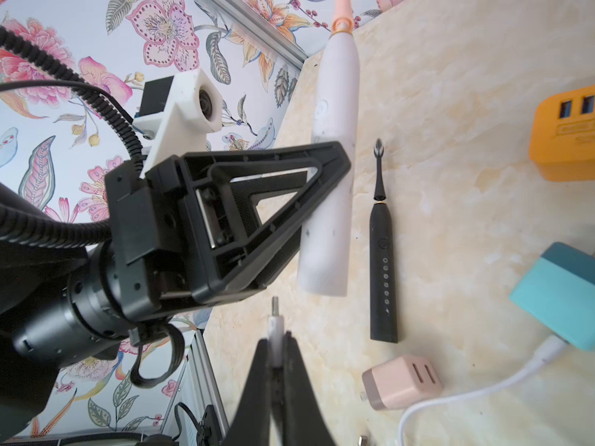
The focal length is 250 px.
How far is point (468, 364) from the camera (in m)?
0.190
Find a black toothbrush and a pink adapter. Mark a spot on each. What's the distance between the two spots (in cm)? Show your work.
Black toothbrush: at (384, 262), depth ≈ 25.1 cm
Pink adapter: at (400, 379), depth ≈ 19.0 cm
Offset in the image plane ≈ 7.4 cm
Depth offset = 25.1 - 19.0 = 6.1 cm
Total distance = sqrt(offset in the image plane^2 + depth offset^2) = sqrt(7.4^2 + 6.1^2) = 9.6 cm
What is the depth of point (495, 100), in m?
0.227
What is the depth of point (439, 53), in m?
0.291
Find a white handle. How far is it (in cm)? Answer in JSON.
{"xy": [325, 253], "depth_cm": 10.9}
